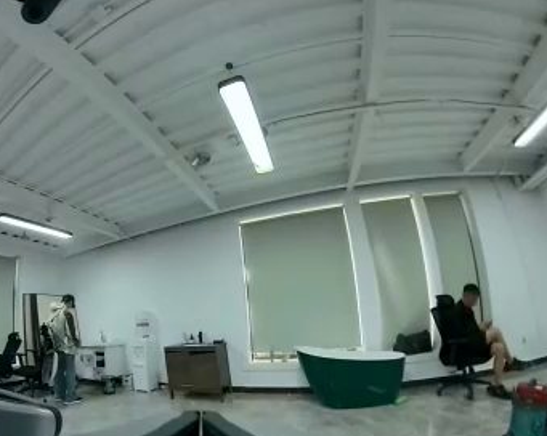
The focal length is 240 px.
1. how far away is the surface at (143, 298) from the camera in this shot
3.39 m
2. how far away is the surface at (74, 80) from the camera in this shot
1.29 m
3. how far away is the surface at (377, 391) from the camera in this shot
2.17 m
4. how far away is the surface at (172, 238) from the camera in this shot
3.75 m
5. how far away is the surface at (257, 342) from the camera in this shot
3.13 m
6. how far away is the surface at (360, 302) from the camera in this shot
3.21 m
